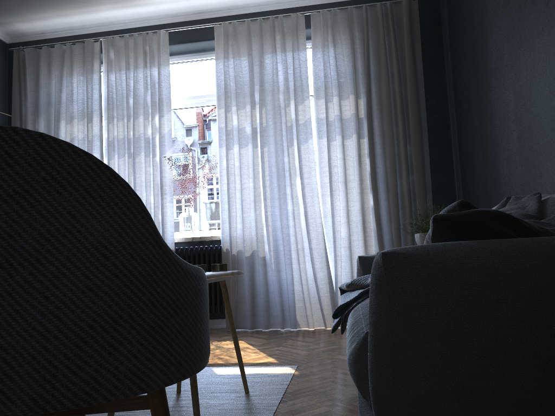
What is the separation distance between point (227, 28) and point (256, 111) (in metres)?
0.83

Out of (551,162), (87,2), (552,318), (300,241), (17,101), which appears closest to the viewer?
(552,318)

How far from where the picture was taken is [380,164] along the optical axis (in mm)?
4087

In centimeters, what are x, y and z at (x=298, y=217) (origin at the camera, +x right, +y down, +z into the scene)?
(18, 2, 409)

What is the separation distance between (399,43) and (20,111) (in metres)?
3.61

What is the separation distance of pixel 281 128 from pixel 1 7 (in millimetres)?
2791

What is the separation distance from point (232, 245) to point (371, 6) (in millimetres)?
2425

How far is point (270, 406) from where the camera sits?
6.28ft

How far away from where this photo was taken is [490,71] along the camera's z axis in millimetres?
3021

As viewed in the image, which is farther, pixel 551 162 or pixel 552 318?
pixel 551 162

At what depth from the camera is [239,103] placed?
4293 millimetres

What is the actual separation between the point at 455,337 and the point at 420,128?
11.5 ft

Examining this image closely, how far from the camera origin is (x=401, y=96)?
4072 mm

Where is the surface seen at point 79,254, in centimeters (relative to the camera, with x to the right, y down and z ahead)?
(-33, 6, 79)

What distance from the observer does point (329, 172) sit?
4.12 metres

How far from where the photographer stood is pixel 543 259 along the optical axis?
832 mm

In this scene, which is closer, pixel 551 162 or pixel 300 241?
pixel 551 162

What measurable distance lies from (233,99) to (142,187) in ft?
3.78

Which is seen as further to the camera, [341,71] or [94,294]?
[341,71]

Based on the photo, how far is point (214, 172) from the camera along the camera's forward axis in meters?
4.72

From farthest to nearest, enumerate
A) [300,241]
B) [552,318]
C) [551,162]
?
[300,241], [551,162], [552,318]

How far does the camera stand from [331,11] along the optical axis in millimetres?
4270

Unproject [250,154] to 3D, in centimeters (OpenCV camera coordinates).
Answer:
(-24, -54, 428)
